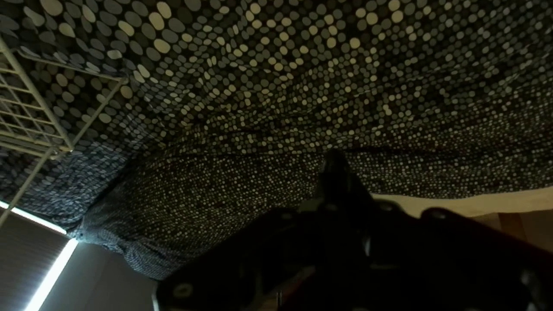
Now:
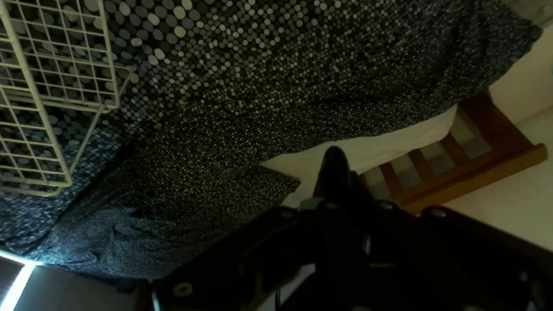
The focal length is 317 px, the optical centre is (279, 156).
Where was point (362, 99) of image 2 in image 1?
[428, 153]
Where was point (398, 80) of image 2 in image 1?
[493, 132]
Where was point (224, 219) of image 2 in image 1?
hidden
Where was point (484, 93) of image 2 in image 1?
out of view
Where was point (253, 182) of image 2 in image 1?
hidden
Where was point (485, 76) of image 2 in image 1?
out of view
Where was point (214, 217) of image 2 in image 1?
hidden
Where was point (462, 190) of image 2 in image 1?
out of view
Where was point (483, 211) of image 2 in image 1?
out of view
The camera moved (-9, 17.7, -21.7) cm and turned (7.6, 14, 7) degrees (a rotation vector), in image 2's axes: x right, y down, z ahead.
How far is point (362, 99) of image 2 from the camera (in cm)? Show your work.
Match in image 1: (428, 153)
Lens distortion: small
Corrected for the turn = (428, 153) rotated by (-7.6, -14, -7) degrees = (343, 182)
Disparity in y = 182 - 99 = 83 px
Pixels from centre = 182 - 156 = 26 px
Depth = (focal length * move down - pixels from centre * move ahead) / disparity = (317 * 17.7 - 26 * (-21.7)) / 83 = (5610.9 - (-564.2)) / 83 = 6175.1 / 83 = 74.4 cm
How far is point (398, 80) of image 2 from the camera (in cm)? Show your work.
Match in image 1: (493, 132)
Lens distortion: small
Corrected for the turn = (493, 132) rotated by (-7.6, -14, -7) degrees = (392, 156)
Disparity in y = 156 - 80 = 76 px
Pixels from centre = 156 - 156 = 0 px
Depth = (focal length * move down - pixels from centre * move ahead) / disparity = (317 * 17.7 - 0 * (-21.7)) / 76 = (5610.9 - 0) / 76 = 5610.9 / 76 = 73.8 cm
